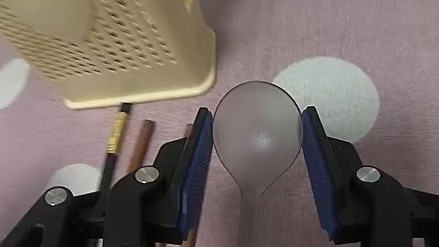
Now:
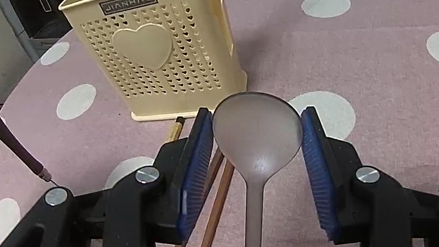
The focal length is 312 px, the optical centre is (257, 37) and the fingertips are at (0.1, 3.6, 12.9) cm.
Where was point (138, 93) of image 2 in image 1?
[64, 74]
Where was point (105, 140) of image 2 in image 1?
[37, 139]
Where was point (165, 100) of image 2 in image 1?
[102, 82]
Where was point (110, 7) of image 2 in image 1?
out of view
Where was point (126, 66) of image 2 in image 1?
[38, 39]
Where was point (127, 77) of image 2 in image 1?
[44, 54]
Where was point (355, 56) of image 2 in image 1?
[367, 6]
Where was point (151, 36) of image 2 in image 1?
out of view
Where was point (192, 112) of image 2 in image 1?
[141, 95]
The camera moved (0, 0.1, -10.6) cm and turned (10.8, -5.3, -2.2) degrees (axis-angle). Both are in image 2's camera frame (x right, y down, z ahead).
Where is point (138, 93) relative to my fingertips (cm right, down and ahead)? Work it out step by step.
Match in image 1: (64, 74)
Lens distortion: too large to triangulate
Depth ≈ 30.4 cm
Right of the camera ≈ -12.3 cm
Down from the camera ≈ 5.8 cm
Offset = (right, down, depth) − fingertips = (-12.3, 5.8, 30.4) − (0.1, 3.6, 12.9) = (-12.4, 2.2, 17.5) cm
Between the fingers? no
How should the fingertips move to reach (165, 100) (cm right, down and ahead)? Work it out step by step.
Match in image 1: (102, 82)
Lens distortion: too large to triangulate
Depth ≈ 30.7 cm
Right of the camera ≈ -9.4 cm
Down from the camera ≈ 6.6 cm
Offset = (right, down, depth) − fingertips = (-9.4, 6.6, 30.7) − (0.1, 3.6, 12.9) = (-9.5, 3.0, 17.8) cm
Between the fingers? no
